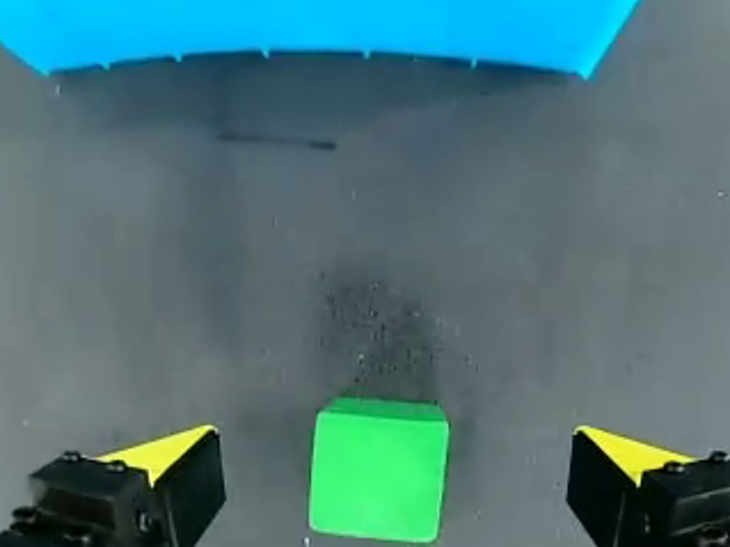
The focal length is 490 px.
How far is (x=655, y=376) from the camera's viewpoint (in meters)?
0.118

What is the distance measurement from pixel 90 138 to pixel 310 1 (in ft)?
0.302

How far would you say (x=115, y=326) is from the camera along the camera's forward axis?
0.450ft

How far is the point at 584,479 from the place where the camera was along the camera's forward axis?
0.096 meters

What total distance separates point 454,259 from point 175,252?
0.082 m

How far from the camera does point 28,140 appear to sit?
0.152 meters

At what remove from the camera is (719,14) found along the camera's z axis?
0.131m

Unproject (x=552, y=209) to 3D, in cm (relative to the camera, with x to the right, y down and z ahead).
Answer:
(5.2, -1.8, 12.8)

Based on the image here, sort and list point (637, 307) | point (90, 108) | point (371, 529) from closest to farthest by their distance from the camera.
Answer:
point (371, 529), point (637, 307), point (90, 108)

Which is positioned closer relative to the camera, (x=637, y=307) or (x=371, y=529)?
(x=371, y=529)

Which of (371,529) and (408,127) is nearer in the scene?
(371,529)

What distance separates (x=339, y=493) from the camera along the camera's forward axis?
3.80 inches

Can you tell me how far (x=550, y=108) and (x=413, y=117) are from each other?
0.138 ft

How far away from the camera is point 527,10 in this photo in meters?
0.108

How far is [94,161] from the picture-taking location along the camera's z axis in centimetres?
14.6

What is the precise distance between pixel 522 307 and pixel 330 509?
7.2 centimetres

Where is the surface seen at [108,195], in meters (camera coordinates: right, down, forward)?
(-0.086, -0.025, 0.144)

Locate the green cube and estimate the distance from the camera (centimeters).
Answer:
[381, 470], 9.7 centimeters
